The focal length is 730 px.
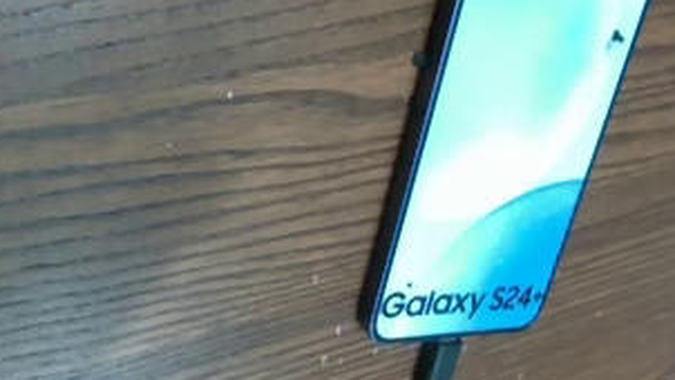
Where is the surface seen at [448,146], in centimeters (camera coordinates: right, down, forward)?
(3.1, -1.2, 21.2)

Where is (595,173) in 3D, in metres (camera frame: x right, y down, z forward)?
(0.090, -0.006, 0.267)

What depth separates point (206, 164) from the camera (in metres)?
0.180

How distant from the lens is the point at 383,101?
0.667 ft

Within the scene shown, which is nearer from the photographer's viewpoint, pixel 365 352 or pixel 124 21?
pixel 124 21

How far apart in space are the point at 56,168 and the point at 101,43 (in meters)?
0.030

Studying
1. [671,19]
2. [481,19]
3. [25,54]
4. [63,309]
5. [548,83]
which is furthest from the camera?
[671,19]

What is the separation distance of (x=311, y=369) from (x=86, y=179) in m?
0.099

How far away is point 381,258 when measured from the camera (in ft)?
0.720

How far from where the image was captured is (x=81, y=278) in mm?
172

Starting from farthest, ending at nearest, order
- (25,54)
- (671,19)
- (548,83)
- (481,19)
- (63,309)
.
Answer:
(671,19)
(548,83)
(481,19)
(63,309)
(25,54)

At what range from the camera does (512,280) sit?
0.249m

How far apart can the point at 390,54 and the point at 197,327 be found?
0.297 ft

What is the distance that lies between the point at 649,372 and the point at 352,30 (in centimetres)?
23.9

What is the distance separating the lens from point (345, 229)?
0.213 metres

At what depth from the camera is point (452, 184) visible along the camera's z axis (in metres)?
0.219

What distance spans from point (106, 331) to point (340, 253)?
0.071m

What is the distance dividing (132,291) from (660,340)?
9.94 inches

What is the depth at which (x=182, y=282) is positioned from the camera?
0.618 feet

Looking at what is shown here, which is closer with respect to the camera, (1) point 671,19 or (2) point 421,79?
(2) point 421,79

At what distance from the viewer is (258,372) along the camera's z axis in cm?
21.5

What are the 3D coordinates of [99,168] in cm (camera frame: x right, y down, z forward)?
(-5.6, -0.5, 16.5)

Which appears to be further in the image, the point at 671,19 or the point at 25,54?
the point at 671,19
